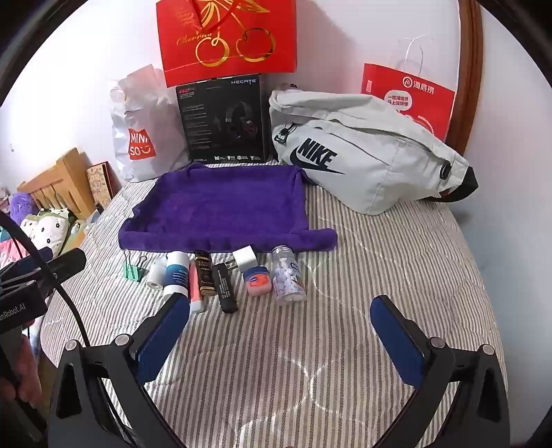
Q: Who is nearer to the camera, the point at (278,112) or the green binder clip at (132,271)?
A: The green binder clip at (132,271)
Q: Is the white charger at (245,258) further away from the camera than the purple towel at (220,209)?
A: No
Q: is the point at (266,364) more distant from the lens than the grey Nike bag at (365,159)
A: No
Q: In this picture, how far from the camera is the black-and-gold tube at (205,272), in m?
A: Approximately 0.29 meters
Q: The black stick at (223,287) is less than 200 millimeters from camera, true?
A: No
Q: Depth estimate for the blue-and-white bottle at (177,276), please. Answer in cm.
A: Approximately 27 centimeters
